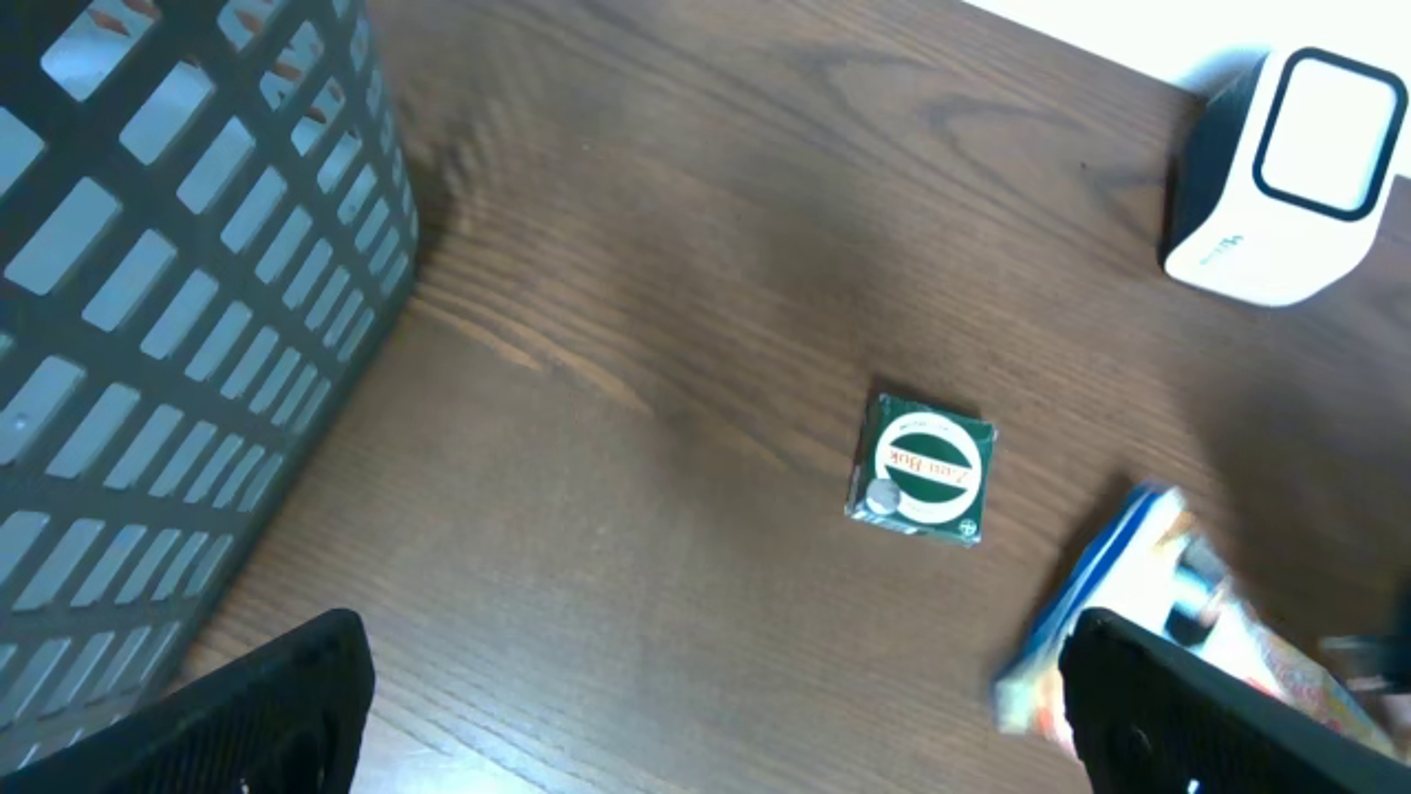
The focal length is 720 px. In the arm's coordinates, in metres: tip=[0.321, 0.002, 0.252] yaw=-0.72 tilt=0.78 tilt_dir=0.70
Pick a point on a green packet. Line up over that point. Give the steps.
Green packet: at (929, 448)
Going straight down, the gripper lands at: (629, 636)
Offset right in the picture ≈ 0.145 m
Offset up in the picture ≈ 0.090 m
Picture right, in the arm's axes = (cos(yaw), sin(yaw)) = (cos(-0.72), sin(-0.72)) = (0.752, -0.659)
Picture up, in the arm's axes = (-sin(yaw), cos(yaw)) = (0.659, 0.752)
Move = offset right · picture right + offset up · picture up = 0.145 · (0.752, -0.659) + 0.090 · (0.659, 0.752) = (0.168, -0.028) m
New position = tip + move = (0.321, 0.002) + (0.168, -0.028) = (0.489, -0.026) m
Distance to move = √(0.168² + (-0.028)²) = 0.170 m
Lined up before the move (within 0.02 m)? 0.170 ≥ 0.02, so no
